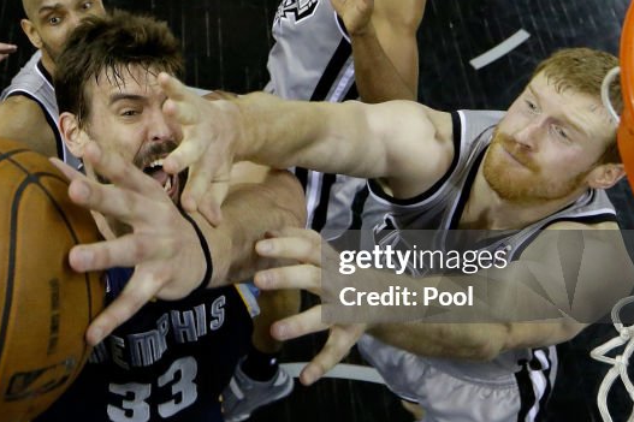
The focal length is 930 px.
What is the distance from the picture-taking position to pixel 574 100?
96.8 inches

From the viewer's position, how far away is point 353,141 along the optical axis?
7.62ft

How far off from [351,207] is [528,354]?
50.0 inches

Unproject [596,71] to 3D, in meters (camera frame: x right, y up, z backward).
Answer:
(0.71, 0.36, -2.47)

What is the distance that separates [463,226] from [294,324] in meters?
0.95

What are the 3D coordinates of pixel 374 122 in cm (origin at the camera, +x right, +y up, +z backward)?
(14, 23, -240)

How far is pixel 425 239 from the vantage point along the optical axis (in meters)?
2.76

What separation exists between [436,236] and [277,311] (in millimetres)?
592

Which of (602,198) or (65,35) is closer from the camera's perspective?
(602,198)

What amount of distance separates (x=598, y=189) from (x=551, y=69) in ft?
1.13

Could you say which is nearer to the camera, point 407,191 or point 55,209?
point 55,209

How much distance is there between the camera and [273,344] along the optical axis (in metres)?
3.19

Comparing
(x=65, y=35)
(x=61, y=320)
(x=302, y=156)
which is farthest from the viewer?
(x=65, y=35)

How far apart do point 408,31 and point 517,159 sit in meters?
1.10

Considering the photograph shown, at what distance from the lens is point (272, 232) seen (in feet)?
7.00

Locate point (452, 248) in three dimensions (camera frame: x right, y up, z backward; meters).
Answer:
(0.38, -0.10, -2.72)

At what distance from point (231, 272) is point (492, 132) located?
0.92 m

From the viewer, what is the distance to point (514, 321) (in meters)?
2.39

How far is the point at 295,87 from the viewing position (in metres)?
3.66

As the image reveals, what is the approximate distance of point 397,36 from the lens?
3.41 meters

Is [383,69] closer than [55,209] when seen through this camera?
No

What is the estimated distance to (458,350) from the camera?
7.54 feet

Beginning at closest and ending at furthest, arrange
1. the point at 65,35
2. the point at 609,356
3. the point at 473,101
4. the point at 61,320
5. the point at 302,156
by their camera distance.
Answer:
the point at 61,320, the point at 302,156, the point at 65,35, the point at 609,356, the point at 473,101
